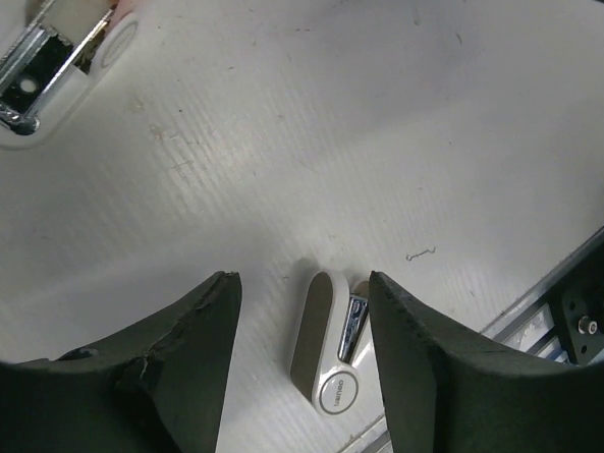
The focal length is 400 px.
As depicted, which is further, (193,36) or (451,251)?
(451,251)

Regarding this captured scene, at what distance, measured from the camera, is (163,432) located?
0.243ft

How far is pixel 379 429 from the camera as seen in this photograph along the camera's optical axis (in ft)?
0.751

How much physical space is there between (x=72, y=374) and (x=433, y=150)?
21.0 cm

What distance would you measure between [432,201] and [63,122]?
18.1cm

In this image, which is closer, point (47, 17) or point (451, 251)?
point (47, 17)

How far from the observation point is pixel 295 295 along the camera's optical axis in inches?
7.73

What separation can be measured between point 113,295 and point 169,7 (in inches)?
4.70

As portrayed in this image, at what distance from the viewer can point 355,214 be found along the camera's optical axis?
0.674 feet

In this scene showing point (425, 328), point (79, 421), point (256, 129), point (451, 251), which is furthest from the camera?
point (451, 251)

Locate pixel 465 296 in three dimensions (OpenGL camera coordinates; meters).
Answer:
(0.100, -0.043, -0.243)

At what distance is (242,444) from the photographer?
193 mm

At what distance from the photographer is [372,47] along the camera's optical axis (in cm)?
19.9

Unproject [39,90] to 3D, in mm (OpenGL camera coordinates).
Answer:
(-90, 47, -136)

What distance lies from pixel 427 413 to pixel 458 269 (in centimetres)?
17.6

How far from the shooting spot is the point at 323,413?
0.179 meters

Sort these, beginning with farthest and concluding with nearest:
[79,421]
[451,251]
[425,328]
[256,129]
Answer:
[451,251] > [256,129] > [425,328] > [79,421]

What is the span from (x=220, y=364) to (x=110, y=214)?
3.16 inches

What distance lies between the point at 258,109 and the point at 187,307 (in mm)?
106

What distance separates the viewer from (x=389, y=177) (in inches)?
8.32

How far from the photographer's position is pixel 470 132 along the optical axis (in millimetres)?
231

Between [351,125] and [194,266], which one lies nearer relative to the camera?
[194,266]

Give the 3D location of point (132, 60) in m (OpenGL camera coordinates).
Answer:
(-0.067, 0.066, -0.157)
